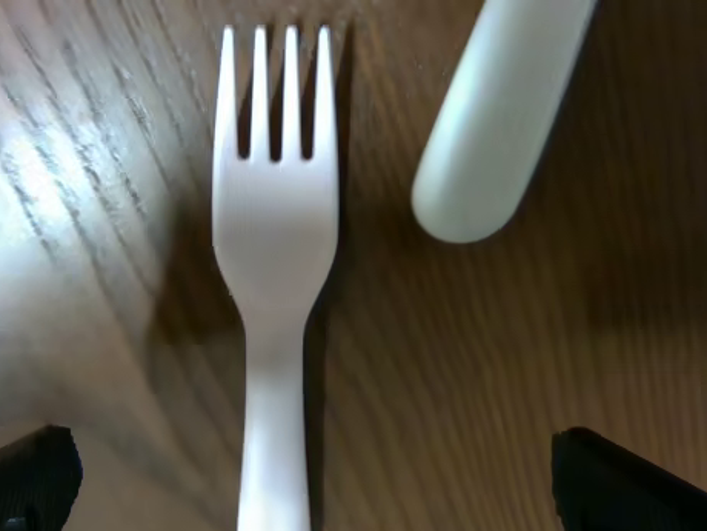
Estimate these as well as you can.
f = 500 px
[request] The gripper needs to line up with the white handle; what side-to-side move does that take? (in millimeters)
[reply] Right: 39 mm.
[request] For the fingertips to meet the fork, what sideways, vertical and forward/back shift is required? (in millimeters)
[reply] Left: 7 mm, up: 32 mm and forward: 28 mm.
[request] How far to go forward till I'm level with the white handle? (in millimeters)
[reply] Approximately 32 mm.
